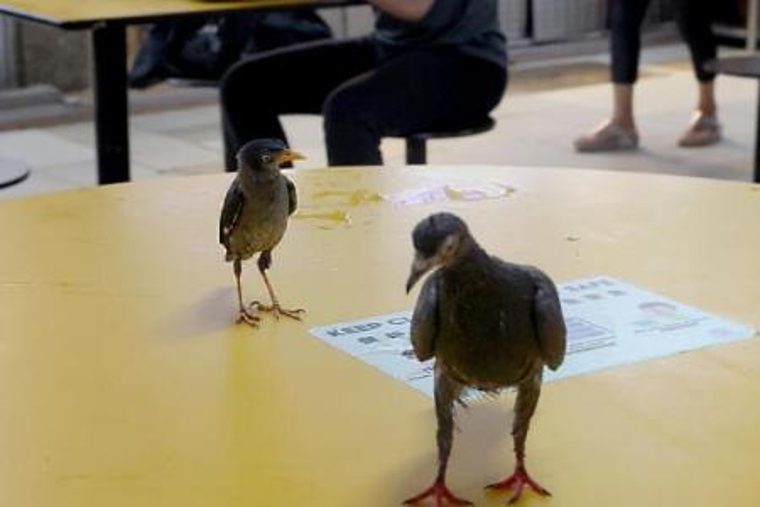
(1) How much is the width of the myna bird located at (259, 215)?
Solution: 3.2 in
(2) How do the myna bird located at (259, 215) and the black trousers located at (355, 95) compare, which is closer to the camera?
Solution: the myna bird
